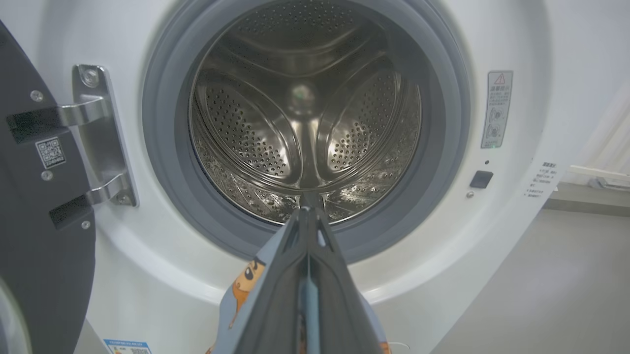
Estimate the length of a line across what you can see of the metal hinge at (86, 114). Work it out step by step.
Real size: about 11.6 cm
Edge pixels: (75, 66), (107, 200)
Apparent size = sqrt((107 - 75)^2 + (200 - 66)^2) = 138 px
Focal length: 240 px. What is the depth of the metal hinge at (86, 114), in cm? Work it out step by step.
Depth = focal length * real size / apparent size = 240 * 11.6 / 138 = 20.2 cm
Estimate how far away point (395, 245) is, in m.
0.33
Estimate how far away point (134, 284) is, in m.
0.29
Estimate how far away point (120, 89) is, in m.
0.20
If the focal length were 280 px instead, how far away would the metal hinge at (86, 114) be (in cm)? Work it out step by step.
Depth = focal length * real size / apparent size = 280 * 11.6 / 138 = 23.5 cm
